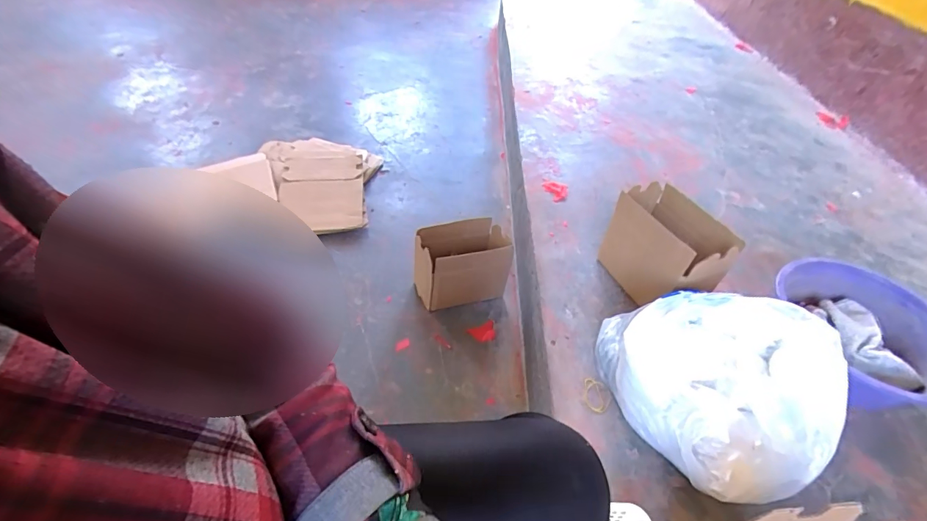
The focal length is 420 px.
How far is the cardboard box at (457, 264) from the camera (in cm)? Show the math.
Edges: (413, 264), (512, 264)
Physical size ≈ 23.3 cm
Apparent size = 512 − 413 = 99 px
Distance = focal length × physical size ÷ apparent size = 420 × 23.3 ÷ 99 = 98.8 cm
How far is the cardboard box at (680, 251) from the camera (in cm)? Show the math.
Edges: (617, 198), (723, 278)
Physical size ≈ 25.3 cm
Apparent size = √((723 − 617)² + (278 − 198)²) = 133 px
Distance = focal length × physical size ÷ apparent size = 420 × 25.3 ÷ 133 = 79.9 cm
